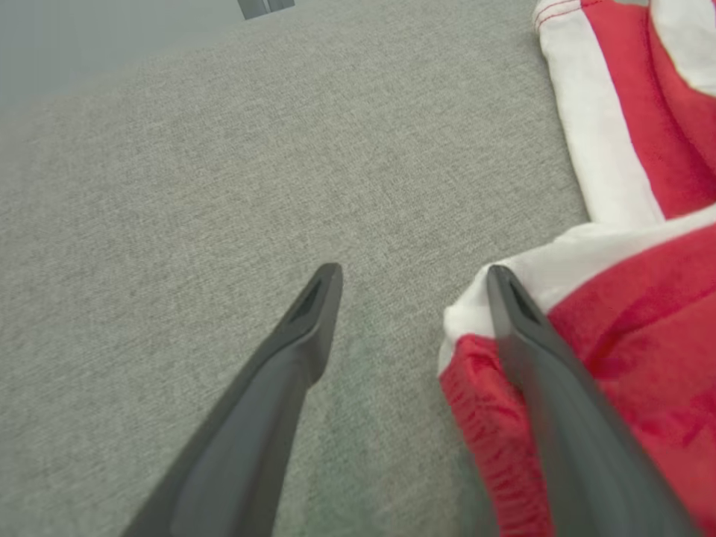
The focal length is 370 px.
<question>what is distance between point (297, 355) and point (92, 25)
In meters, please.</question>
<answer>approx 0.605 m</answer>
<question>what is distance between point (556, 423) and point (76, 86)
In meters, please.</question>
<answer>approx 0.314 m</answer>
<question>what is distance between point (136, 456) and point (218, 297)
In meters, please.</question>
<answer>approx 0.053 m</answer>
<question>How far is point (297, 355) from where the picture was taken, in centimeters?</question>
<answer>Approximately 7.9 cm.</answer>
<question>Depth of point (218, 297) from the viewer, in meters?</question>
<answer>It's 0.137 m away.</answer>
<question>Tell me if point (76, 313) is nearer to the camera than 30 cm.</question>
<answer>yes</answer>
